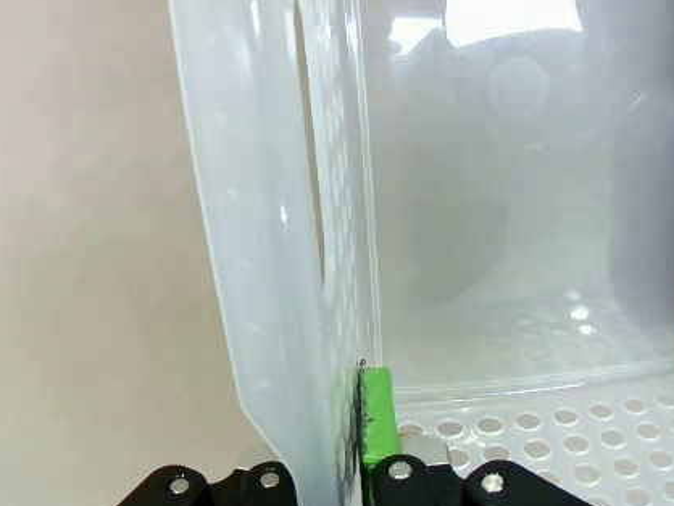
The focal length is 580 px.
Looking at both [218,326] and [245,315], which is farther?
[218,326]

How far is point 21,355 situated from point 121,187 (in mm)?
93

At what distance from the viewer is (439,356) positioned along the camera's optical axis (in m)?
0.196

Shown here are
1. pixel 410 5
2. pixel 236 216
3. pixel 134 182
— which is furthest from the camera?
pixel 134 182

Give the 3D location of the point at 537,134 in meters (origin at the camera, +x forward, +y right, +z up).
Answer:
(0.155, 0.056, 0.033)

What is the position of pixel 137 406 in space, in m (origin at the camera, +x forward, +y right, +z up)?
(0.212, -0.077, -0.060)

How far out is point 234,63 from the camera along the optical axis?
0.067m

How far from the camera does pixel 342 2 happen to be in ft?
0.489

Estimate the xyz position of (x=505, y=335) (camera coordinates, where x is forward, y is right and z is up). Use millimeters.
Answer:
(191, 57, -28)

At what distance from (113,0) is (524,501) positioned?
0.161m

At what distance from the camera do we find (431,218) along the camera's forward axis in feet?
0.556

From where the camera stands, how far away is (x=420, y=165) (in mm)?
163

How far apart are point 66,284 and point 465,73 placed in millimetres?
149

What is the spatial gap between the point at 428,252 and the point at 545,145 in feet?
0.155

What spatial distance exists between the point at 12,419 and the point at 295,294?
0.696ft

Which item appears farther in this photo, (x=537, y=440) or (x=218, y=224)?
(x=537, y=440)

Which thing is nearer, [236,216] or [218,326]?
[236,216]

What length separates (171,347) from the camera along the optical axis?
0.198 m

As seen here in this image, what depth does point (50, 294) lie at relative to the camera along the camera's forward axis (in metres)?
0.195

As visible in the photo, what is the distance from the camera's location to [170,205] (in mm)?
175

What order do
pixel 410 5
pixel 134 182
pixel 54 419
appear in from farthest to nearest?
pixel 54 419, pixel 134 182, pixel 410 5

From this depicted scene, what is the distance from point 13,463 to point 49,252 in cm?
12.9

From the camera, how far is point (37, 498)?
251 millimetres
